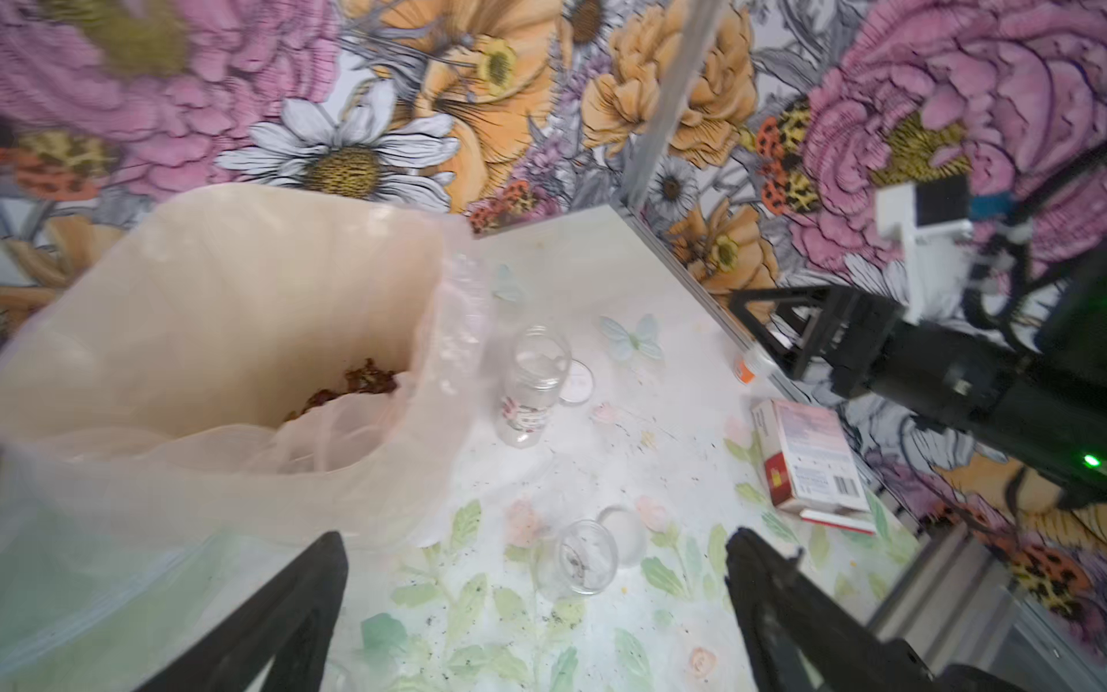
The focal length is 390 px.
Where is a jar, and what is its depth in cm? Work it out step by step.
Location: (539, 352)
Endpoints: (504, 377), (558, 396)
Size in the image = sqrt((558 - 504)^2 + (396 - 377)^2) = 57 px
Real size: about 5.7 cm
Distance from the camera = focal length * real size / size in the image = 390 * 5.7 / 57 = 39.0 cm
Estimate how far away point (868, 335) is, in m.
0.250
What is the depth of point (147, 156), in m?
0.413
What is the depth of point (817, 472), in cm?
49.8
